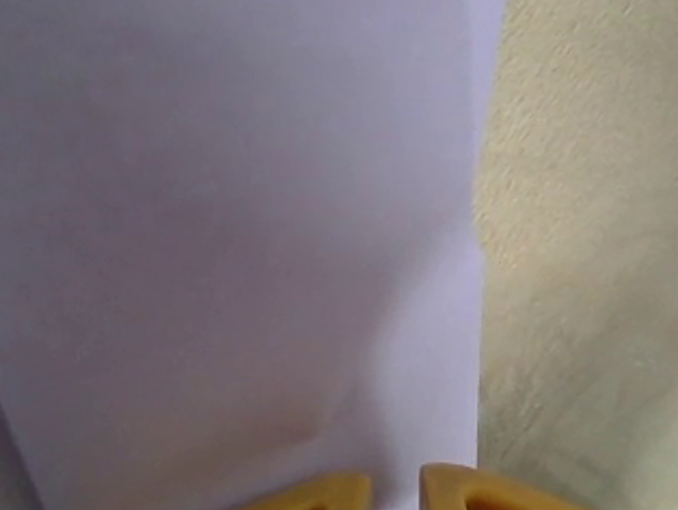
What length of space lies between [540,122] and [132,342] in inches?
2.45

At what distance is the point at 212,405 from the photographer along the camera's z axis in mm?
84

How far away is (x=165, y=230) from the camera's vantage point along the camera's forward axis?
0.234ft

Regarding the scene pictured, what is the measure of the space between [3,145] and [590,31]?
0.08 meters

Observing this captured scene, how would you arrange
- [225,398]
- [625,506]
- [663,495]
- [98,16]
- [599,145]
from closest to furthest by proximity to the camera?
[98,16] < [225,398] < [599,145] < [625,506] < [663,495]

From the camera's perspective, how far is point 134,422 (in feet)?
0.25

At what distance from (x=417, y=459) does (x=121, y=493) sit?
0.05 m

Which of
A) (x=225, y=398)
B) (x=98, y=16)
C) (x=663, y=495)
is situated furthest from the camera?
(x=663, y=495)

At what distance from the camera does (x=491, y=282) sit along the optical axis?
116 millimetres

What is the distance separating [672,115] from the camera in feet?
0.47

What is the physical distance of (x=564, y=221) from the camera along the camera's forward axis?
4.99 inches

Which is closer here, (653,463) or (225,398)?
(225,398)

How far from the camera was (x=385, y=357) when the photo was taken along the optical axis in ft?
0.34

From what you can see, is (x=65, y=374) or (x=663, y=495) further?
(x=663, y=495)

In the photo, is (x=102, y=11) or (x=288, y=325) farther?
(x=288, y=325)

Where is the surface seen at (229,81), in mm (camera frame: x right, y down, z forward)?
(-9, -15, 70)

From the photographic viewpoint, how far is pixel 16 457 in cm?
6.8

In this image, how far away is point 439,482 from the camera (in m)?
0.09

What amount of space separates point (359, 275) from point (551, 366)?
6.3cm

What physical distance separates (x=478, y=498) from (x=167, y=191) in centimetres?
4.2

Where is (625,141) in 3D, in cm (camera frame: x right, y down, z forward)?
(4.6, -1.8, 13.3)

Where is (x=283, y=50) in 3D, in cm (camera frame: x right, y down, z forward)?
(-0.5, -1.8, 7.3)

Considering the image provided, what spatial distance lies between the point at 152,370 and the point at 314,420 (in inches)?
1.09
